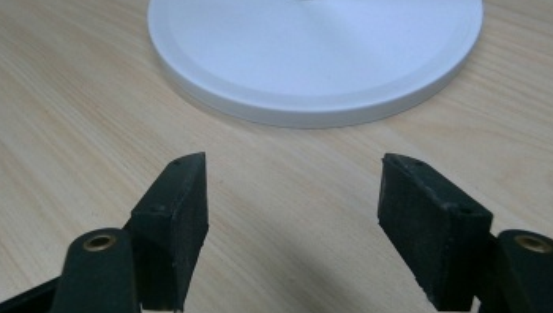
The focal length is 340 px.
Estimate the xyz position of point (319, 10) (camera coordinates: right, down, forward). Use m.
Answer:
(0.027, -0.090, 0.212)

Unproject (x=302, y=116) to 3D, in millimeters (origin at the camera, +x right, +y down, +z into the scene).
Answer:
(13, -20, 168)

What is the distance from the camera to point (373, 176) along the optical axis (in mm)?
160

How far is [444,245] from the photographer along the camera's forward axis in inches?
2.81

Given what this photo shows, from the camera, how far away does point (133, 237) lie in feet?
0.216

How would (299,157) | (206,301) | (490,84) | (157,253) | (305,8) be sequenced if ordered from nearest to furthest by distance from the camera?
(157,253) → (206,301) → (299,157) → (490,84) → (305,8)

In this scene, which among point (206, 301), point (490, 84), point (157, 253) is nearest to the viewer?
point (157, 253)

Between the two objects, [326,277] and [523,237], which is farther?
[326,277]

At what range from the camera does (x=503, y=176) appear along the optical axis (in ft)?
0.517

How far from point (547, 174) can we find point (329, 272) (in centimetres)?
11.0

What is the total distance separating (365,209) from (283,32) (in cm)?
11.4

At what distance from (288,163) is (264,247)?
4.2 centimetres

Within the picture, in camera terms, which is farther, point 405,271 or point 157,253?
point 405,271

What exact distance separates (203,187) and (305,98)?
96 mm

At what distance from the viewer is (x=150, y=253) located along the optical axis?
0.067m

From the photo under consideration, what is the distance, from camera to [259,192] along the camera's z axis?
0.157 metres

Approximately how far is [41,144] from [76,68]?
0.187 feet

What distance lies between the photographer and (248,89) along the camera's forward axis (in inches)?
6.98

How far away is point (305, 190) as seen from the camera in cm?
15.7

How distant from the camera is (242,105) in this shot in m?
0.172

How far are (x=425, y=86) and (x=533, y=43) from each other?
8.8cm

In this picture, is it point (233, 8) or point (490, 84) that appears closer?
point (490, 84)

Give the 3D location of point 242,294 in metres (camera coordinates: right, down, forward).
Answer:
(-0.013, 0.054, 0.133)
